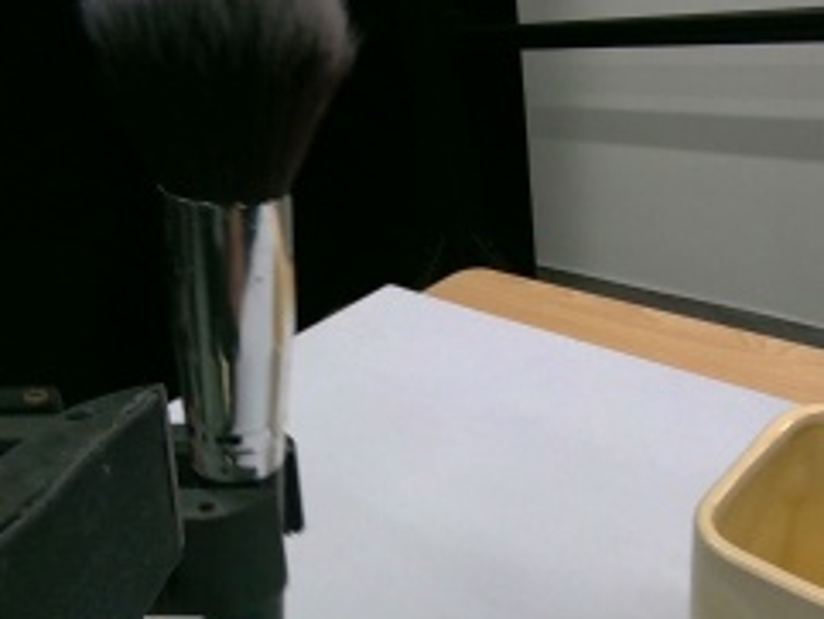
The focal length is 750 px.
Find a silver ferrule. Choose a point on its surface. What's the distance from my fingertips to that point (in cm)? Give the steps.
Where the fingertips would meet: pixel (512, 408), depth ≈ 11.2 cm
Silver ferrule: pixel (230, 241), depth ≈ 11.0 cm
Ahead = object depth - fingertip depth = 11.0 - 11.2 = -0.2 cm
Right of the fingertips ≈ -4.2 cm
Down from the fingertips ≈ -2.5 cm
Straight-line distance = √(ahead² + right² + down²) = √((-0.2)² + (-4.2)² + (-2.5)²) = 4.9 cm
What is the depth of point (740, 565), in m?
0.190
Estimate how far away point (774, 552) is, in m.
0.263
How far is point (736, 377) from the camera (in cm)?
48.2
